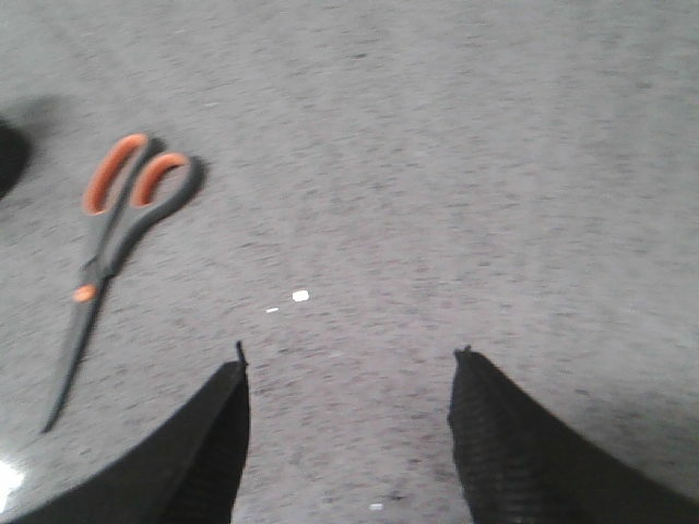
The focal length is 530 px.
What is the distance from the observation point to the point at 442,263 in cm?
27.9

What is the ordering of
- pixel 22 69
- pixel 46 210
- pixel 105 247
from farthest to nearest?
pixel 22 69, pixel 46 210, pixel 105 247

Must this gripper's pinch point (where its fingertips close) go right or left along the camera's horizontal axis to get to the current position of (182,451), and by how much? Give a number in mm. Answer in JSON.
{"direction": "left", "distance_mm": 25}

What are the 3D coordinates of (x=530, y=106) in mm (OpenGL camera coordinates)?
(102, 84, -312)

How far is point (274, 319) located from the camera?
0.289 m

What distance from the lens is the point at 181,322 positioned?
0.995 ft

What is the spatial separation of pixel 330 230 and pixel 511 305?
0.356 ft

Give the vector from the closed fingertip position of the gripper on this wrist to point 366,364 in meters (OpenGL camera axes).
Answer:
(0.006, -0.024, -0.147)

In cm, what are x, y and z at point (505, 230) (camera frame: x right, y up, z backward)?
(7.9, 1.0, -27.8)

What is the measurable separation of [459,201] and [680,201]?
0.106 metres

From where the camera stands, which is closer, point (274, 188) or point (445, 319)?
point (445, 319)

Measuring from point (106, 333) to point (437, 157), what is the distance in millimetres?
218

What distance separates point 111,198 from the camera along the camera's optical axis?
1.162ft

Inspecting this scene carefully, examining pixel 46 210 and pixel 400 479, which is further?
pixel 46 210

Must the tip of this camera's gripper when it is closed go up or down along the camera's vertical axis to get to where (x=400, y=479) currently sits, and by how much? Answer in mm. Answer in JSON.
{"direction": "down", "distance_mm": 68}

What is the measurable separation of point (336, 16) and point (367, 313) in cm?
23.7

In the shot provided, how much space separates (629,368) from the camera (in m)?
0.232

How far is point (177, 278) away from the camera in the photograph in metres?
0.319

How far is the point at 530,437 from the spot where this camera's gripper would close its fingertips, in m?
0.046

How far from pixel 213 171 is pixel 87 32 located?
230mm

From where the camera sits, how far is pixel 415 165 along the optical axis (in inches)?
12.34

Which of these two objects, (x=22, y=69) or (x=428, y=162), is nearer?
(x=428, y=162)

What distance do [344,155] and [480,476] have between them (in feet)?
0.840

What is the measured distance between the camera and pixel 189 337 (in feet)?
0.975

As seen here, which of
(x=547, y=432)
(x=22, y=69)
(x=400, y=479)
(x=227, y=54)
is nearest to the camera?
(x=547, y=432)

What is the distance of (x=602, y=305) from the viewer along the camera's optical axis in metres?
0.248

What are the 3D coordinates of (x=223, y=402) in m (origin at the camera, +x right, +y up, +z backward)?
(-0.022, -0.026, -0.093)
